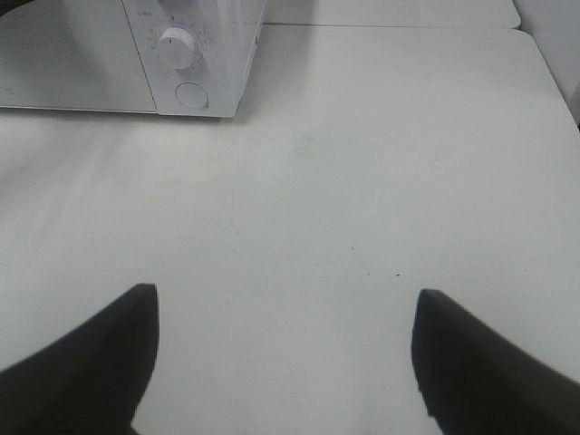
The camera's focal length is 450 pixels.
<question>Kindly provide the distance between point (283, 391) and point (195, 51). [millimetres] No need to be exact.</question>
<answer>329 mm</answer>
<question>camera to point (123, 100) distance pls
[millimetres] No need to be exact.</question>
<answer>526 mm</answer>
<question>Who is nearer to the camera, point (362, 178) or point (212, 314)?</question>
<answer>point (212, 314)</answer>
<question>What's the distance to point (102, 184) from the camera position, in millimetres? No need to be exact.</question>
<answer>486 mm</answer>
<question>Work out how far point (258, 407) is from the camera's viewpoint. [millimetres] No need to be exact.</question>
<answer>335 mm</answer>
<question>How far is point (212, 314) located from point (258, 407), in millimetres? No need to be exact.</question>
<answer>85 mm</answer>
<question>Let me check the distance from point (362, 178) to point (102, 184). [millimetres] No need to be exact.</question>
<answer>276 mm</answer>
